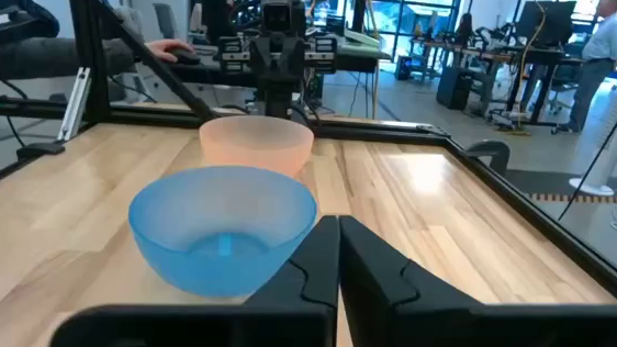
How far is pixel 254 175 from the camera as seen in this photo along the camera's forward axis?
0.378 m

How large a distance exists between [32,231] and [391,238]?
0.398m

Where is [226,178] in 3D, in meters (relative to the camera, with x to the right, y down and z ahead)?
(-0.086, 0.005, 0.375)

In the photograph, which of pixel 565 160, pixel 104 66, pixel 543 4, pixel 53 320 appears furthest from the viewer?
pixel 543 4

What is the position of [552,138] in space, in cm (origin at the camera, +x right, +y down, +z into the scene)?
(283.2, -40.2, 407.5)

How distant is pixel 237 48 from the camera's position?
1.824 ft

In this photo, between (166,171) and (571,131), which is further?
(571,131)

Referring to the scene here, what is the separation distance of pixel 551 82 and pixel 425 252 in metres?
4.987

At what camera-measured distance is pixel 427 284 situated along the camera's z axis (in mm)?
65

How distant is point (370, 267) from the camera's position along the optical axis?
72 mm

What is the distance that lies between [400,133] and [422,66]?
4475 mm

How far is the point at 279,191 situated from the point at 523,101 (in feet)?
15.696

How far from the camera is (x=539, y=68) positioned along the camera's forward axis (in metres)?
4.146

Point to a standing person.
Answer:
(607, 34)

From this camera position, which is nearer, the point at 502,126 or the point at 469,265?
the point at 469,265

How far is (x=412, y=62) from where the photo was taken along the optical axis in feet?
15.926

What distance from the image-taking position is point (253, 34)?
1.819 ft

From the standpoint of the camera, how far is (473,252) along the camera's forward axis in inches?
17.21
